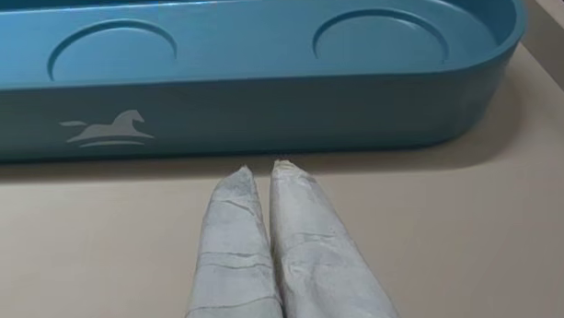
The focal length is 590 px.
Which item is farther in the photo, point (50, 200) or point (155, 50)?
point (155, 50)

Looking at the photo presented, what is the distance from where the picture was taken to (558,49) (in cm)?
34.3

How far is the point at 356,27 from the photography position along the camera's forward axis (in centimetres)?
34.3

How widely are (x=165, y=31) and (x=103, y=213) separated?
115mm

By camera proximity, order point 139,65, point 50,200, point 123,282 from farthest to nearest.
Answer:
point 139,65
point 50,200
point 123,282

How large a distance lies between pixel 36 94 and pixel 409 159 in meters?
0.18

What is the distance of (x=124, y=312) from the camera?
23.6cm

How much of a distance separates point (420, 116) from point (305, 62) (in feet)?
0.22

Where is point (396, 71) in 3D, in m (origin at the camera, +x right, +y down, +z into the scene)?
(0.048, -0.037, 0.269)

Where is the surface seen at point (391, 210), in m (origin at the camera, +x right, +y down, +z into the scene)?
(0.049, 0.024, 0.280)

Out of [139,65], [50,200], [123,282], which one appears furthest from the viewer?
[139,65]

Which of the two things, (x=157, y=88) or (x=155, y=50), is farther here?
(x=155, y=50)

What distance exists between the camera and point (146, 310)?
0.24m

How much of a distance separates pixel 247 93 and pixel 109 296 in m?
0.11

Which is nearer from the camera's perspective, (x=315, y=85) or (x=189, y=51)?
(x=315, y=85)

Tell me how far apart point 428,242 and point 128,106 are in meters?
0.15

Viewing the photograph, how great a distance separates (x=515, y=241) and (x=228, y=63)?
16.4 cm

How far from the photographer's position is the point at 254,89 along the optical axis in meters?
0.27

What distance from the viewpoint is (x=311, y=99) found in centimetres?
27.5

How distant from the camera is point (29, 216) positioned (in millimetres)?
272

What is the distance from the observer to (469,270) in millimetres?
257

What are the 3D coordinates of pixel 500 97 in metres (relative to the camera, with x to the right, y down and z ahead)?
(0.117, -0.032, 0.339)

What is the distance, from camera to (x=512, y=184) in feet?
0.96
